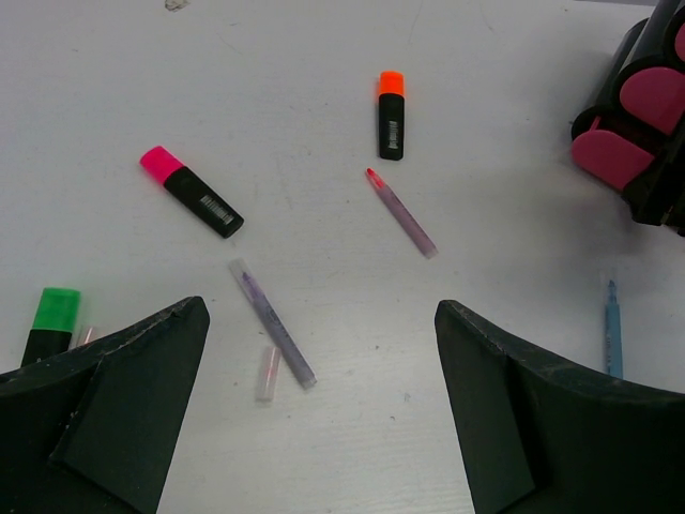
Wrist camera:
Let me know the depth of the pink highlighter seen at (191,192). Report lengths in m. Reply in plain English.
Seen from the camera, the pink highlighter seen at (191,192) lies at a depth of 0.360 meters.

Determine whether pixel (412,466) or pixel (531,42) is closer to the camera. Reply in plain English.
Comparing pixel (412,466) and pixel (531,42), the smaller distance from the camera belongs to pixel (412,466).

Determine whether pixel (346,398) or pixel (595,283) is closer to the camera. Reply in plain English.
Between pixel (346,398) and pixel (595,283), the one more in the foreground is pixel (346,398).

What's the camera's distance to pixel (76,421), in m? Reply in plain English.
The distance from the camera to pixel (76,421) comes out to 0.077 meters.

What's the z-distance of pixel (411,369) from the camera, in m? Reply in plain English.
Seen from the camera, pixel (411,369) lies at a depth of 0.342 meters.

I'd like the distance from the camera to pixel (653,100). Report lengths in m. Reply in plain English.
The camera sees pixel (653,100) at a depth of 0.382 meters.

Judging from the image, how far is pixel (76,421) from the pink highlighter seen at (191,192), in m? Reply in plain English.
Measured point to point, pixel (76,421) and the pink highlighter seen at (191,192) are 0.306 meters apart.

